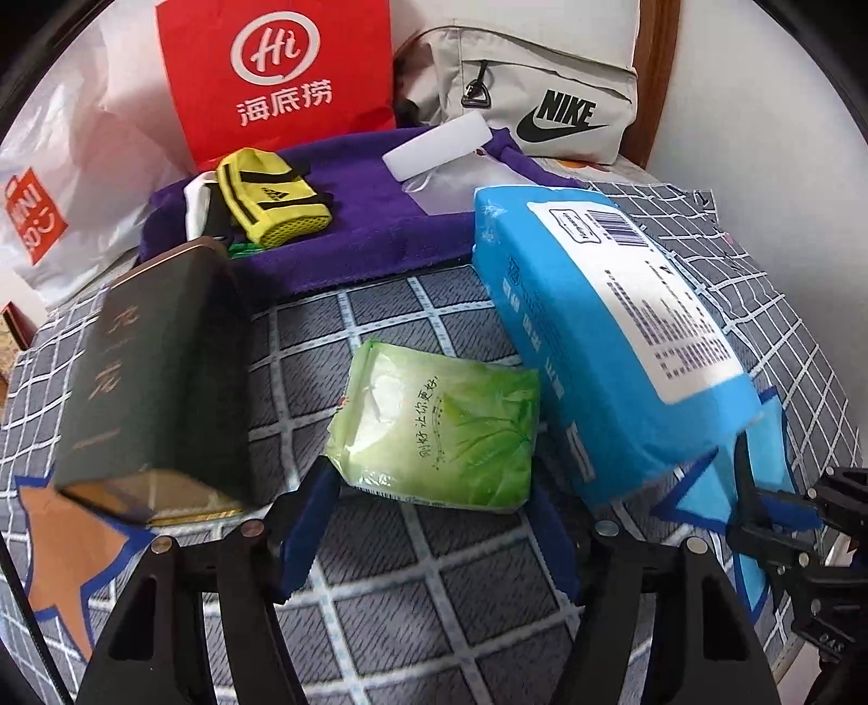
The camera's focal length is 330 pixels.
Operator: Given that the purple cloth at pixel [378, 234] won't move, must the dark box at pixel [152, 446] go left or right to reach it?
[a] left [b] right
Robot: [b] right
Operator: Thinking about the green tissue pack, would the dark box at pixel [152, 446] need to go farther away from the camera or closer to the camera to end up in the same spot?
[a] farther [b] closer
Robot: [a] farther
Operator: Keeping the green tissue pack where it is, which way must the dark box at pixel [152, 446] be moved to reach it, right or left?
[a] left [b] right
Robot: [b] right
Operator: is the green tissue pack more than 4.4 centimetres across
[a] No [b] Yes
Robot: [b] Yes
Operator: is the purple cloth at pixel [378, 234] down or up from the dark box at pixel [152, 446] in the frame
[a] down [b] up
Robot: [b] up
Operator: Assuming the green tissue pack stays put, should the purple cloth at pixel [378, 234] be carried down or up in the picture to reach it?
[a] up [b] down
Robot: [b] down
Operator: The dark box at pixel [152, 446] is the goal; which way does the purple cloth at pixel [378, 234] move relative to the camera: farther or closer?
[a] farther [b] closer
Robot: [b] closer
